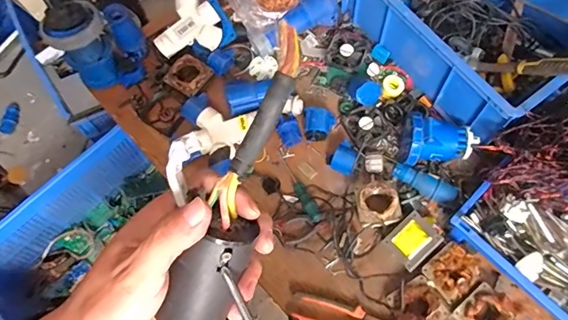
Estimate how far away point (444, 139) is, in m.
0.818
